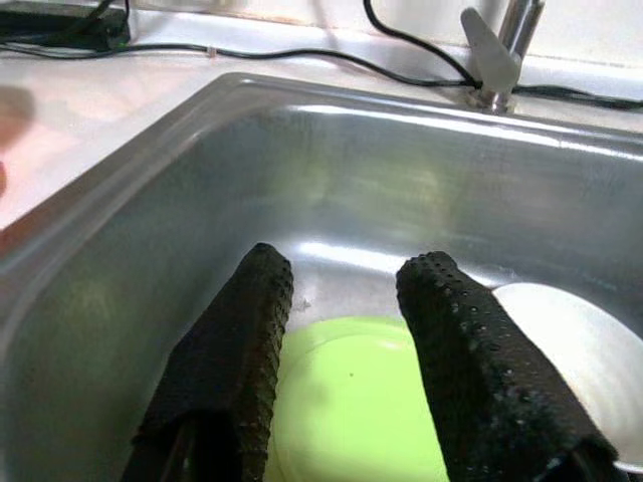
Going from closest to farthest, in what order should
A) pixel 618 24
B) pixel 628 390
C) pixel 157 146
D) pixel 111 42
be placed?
pixel 157 146 → pixel 628 390 → pixel 618 24 → pixel 111 42

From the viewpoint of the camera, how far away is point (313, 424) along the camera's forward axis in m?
0.310

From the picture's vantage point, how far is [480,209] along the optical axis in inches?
15.89

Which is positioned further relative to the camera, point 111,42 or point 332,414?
point 111,42

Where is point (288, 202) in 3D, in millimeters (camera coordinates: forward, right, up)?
(410, -34, 34)

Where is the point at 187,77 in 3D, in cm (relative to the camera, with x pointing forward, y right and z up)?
(39.7, -13.4, 15.7)

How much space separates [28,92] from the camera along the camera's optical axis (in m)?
0.346

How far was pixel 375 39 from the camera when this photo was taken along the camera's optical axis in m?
0.434

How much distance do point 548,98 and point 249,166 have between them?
0.314 metres

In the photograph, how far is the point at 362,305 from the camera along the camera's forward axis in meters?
0.427

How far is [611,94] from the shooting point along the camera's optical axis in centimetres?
40.6

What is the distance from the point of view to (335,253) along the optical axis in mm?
449

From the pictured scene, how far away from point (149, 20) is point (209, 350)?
0.513 metres

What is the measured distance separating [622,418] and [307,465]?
0.244 meters

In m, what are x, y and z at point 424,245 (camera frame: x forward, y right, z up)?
(0.439, 0.111, -0.010)

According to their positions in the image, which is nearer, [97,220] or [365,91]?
[97,220]

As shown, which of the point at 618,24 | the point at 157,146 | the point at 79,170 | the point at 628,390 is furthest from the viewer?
the point at 618,24

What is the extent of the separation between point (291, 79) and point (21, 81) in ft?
0.807

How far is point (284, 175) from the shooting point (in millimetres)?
391

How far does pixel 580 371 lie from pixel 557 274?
0.341 feet

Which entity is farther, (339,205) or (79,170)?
(339,205)

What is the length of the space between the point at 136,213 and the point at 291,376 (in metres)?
0.183

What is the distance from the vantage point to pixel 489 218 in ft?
1.336
